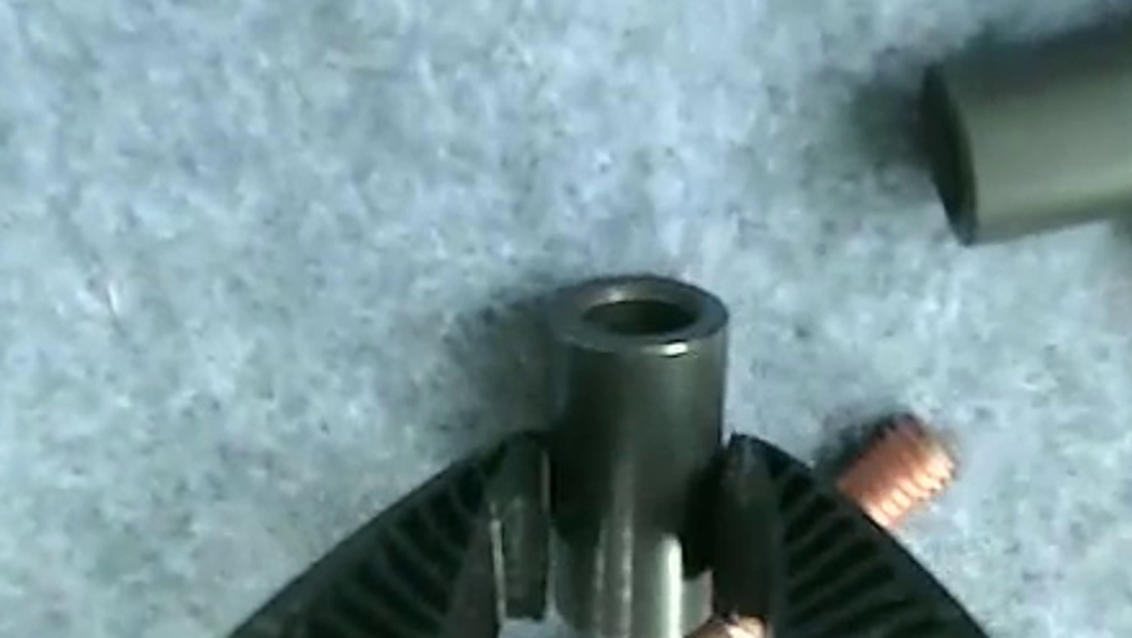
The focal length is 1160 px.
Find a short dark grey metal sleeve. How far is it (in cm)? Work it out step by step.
Location: (641, 340)
Edges: (551, 461), (713, 461)
Span in pixels = 713 - 551 = 162 px
Real span ≈ 1.6 cm
Distance = focal length * real span / span in pixels = 1160 * 1.6 / 162 = 11.5 cm
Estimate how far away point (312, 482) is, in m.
0.13
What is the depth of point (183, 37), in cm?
11.2
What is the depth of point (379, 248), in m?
0.12
